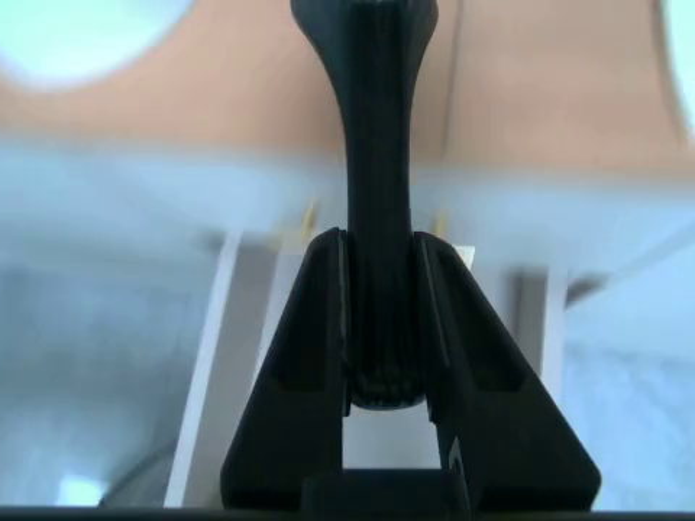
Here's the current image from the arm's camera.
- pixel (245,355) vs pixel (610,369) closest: Pixel (245,355)
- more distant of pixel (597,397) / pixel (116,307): Pixel (116,307)
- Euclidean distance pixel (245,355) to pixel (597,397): 680 mm
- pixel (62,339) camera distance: 1052 mm
